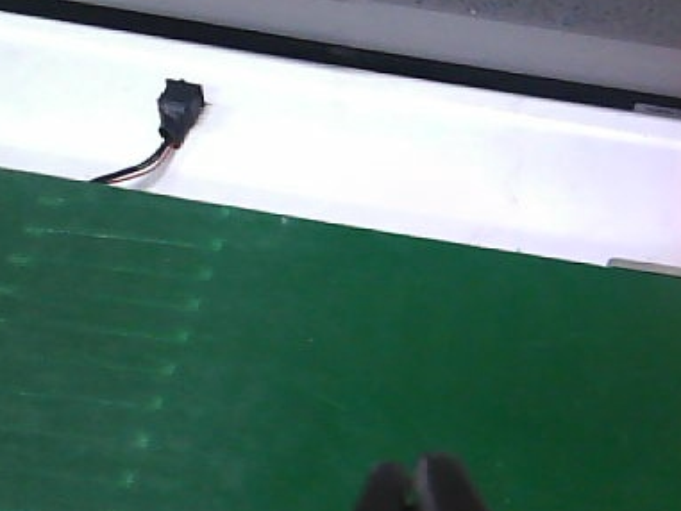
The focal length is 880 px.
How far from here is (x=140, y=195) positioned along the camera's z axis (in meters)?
0.382

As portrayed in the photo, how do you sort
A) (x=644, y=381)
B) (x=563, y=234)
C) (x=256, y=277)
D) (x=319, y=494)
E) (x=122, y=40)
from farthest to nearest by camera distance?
(x=122, y=40), (x=563, y=234), (x=256, y=277), (x=644, y=381), (x=319, y=494)

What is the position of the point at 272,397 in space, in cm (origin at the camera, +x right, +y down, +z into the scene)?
(-2.5, 5.2, 32.3)

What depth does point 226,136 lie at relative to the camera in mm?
503

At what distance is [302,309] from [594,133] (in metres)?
0.242

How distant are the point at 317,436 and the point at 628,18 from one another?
0.284m

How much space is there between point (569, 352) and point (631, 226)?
0.500 feet

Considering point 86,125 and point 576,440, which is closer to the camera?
point 576,440

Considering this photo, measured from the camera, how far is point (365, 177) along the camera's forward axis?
48.2 centimetres

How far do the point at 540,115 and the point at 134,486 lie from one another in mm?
322

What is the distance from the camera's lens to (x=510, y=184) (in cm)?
47.7

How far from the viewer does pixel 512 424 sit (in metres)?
0.314

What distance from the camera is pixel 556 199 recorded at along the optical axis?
470 millimetres

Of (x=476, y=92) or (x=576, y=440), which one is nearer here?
(x=576, y=440)

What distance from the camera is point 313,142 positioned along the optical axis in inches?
19.66

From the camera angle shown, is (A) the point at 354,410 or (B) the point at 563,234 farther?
(B) the point at 563,234

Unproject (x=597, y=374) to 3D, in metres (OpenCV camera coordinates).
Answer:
(0.097, 0.045, 0.325)

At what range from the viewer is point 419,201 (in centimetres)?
47.1

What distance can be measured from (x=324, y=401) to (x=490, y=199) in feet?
0.631

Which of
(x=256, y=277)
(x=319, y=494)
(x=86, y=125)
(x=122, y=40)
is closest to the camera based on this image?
(x=319, y=494)

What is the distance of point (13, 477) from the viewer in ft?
1.005

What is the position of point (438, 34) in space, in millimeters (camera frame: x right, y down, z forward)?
(57, -128, 513)

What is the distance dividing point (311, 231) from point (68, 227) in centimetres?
9.9
